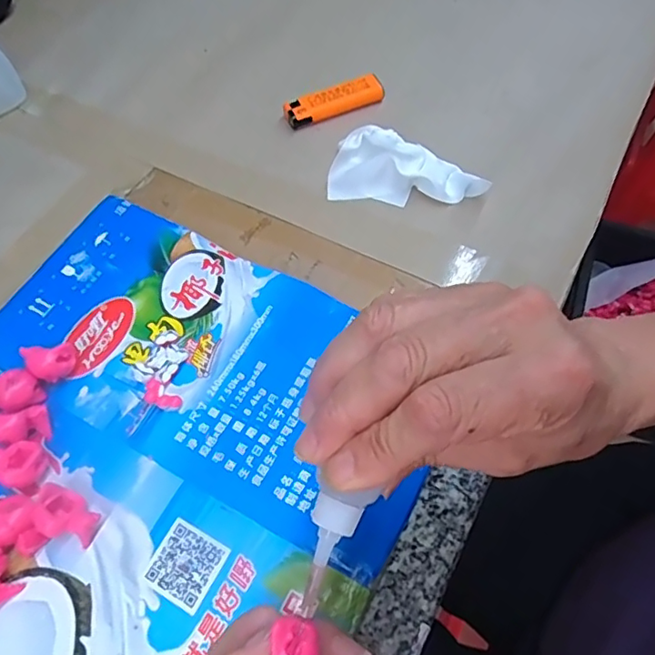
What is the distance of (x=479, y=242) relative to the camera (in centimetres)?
38.0

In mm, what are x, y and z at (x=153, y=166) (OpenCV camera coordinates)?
(-136, -126, 427)

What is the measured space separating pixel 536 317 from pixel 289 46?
43.3 cm

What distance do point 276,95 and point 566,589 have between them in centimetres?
43.8

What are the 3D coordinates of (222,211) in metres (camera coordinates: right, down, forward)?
(-0.077, -0.085, 0.401)

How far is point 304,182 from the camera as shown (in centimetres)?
41.1

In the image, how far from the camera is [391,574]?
29.1 centimetres

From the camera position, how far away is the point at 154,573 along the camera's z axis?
286mm

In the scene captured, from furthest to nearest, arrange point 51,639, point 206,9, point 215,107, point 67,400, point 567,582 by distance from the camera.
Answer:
point 206,9 > point 215,107 > point 567,582 > point 67,400 > point 51,639

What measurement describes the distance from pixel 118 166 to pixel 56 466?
0.772ft

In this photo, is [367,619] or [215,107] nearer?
[367,619]

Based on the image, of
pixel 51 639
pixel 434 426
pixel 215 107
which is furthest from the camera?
pixel 215 107

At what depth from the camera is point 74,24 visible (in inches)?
19.68

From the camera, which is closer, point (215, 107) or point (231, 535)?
point (231, 535)

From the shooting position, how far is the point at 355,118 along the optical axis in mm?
439

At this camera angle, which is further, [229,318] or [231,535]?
[229,318]

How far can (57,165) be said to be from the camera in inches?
16.95

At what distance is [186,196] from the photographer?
41.1 cm

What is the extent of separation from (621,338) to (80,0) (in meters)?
0.550

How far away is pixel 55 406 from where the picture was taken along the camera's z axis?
0.331 metres

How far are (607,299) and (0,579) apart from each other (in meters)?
1.167

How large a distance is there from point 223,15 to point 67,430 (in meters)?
0.399

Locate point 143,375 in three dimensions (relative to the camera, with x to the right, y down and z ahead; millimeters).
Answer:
(-112, 29, 333)
